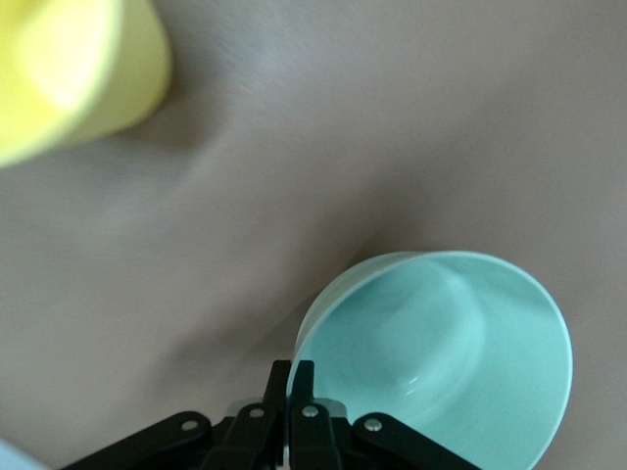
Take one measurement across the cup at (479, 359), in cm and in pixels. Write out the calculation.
Real size ≈ 11.2 cm
Opposite edges: (315, 300), (569, 392)
Apparent size = √((569 - 315)² + (392 - 300)²) = 270 px
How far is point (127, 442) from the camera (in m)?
0.102
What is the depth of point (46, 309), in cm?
16.7
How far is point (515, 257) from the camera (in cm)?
18.8
